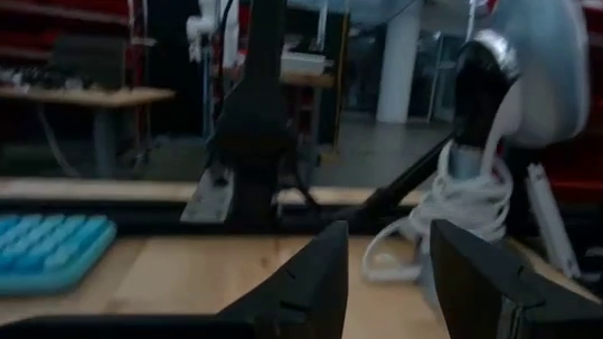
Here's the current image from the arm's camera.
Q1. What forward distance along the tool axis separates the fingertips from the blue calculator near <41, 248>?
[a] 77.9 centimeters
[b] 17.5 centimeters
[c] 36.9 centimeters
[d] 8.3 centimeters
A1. b

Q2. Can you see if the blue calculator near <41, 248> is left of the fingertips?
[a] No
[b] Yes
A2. b

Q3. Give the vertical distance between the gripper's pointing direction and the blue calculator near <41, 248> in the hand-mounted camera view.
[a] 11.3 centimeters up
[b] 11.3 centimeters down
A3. b

